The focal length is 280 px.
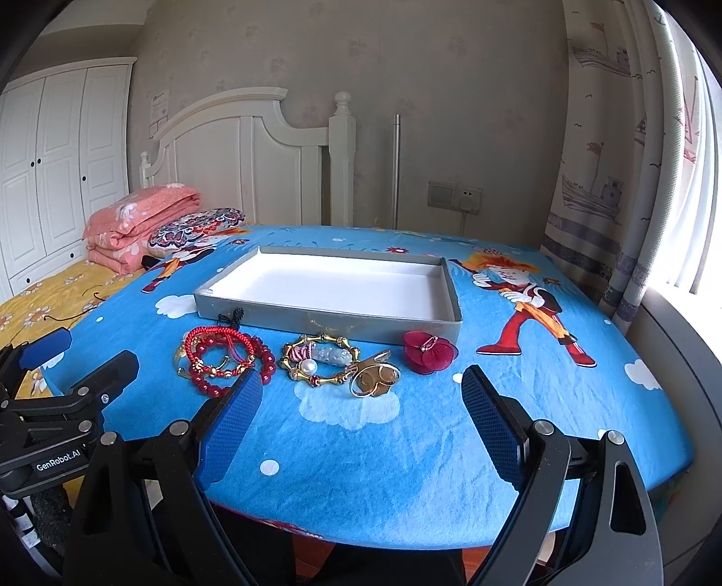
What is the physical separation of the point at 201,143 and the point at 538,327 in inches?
58.83

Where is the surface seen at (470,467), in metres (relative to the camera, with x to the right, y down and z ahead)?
(0.071, 0.112, 0.150)

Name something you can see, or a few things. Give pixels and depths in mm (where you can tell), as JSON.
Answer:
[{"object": "grey tray", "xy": [334, 319], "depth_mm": 261}, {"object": "curtain", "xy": [623, 180]}, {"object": "pearl", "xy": [307, 366], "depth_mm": 225}, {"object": "red flower clip", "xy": [427, 352], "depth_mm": 227}]

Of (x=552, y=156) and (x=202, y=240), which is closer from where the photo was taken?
(x=202, y=240)

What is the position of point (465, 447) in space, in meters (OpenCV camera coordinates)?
(0.071, 0.104, 0.164)

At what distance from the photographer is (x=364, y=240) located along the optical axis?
1.826 ft

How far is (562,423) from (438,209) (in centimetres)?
82.5

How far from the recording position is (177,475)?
4.7cm

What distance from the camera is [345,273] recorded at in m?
0.400

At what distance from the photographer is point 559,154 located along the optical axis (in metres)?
0.641

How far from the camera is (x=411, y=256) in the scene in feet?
1.308

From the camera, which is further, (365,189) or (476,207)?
(365,189)

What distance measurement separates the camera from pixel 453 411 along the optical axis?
19.5 cm

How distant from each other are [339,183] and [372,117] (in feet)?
0.884

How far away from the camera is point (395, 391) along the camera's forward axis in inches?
8.46

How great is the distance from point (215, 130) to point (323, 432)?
1.363m

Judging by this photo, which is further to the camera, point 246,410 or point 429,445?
point 429,445

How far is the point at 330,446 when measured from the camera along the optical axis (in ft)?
0.552
